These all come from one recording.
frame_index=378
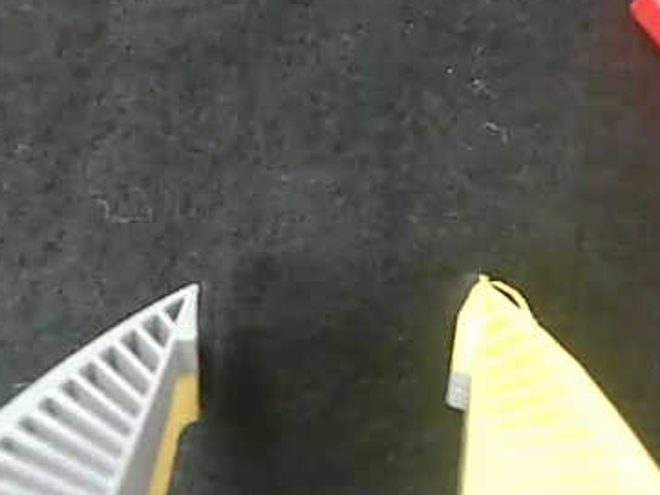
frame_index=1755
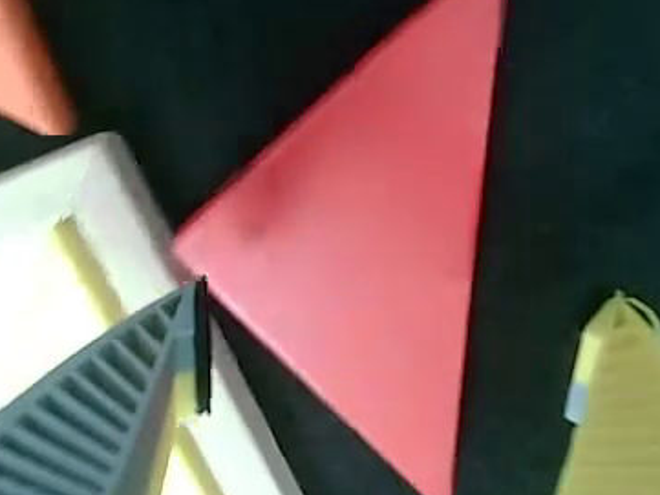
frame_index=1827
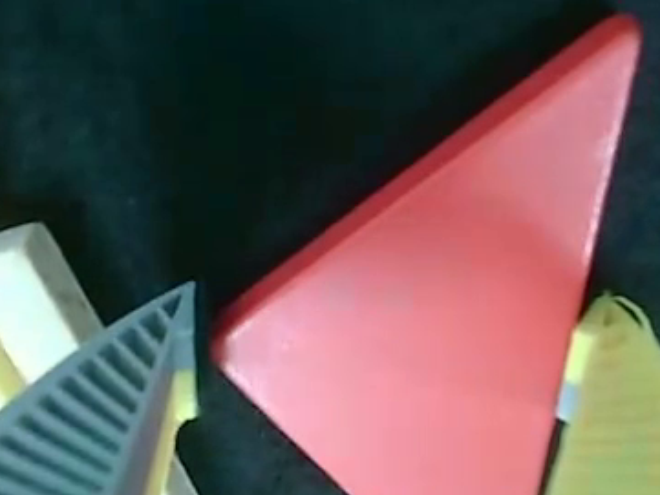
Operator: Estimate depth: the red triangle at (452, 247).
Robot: Around 110mm.
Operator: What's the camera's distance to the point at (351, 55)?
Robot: 103mm from the camera.
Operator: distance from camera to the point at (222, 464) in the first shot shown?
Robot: Estimated at 135mm.
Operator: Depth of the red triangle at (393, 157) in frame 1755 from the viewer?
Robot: I'd estimate 136mm.
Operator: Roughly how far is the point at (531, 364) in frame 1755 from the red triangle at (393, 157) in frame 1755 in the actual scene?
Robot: roughly 44mm
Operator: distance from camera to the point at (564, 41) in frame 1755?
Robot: Roughly 127mm.
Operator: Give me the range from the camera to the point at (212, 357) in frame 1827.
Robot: Its depth is about 119mm.
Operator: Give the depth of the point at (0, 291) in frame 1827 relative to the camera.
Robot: 111mm, roughly.
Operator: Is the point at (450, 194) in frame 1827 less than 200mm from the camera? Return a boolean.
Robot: True
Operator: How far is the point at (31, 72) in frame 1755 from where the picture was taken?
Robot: The depth is 127mm.
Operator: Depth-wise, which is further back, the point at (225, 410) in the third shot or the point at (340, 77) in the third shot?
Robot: The point at (225, 410) in the third shot, it's more distant.
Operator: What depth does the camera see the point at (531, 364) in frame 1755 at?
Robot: Close to 150mm.
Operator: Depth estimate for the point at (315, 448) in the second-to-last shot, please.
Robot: About 160mm from the camera.
